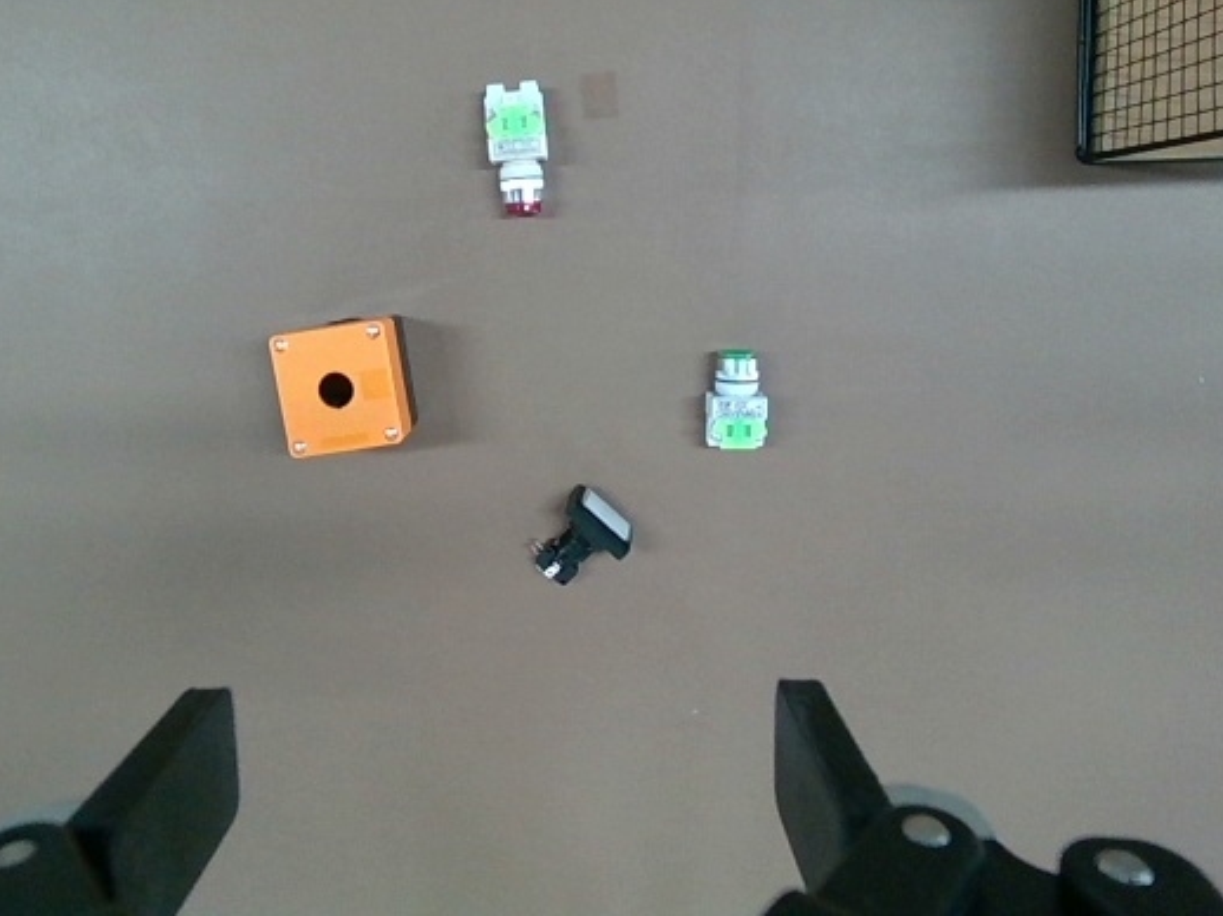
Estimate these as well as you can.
For a two-finger grasp, how wide is the orange box?
Looks like 79 millimetres.
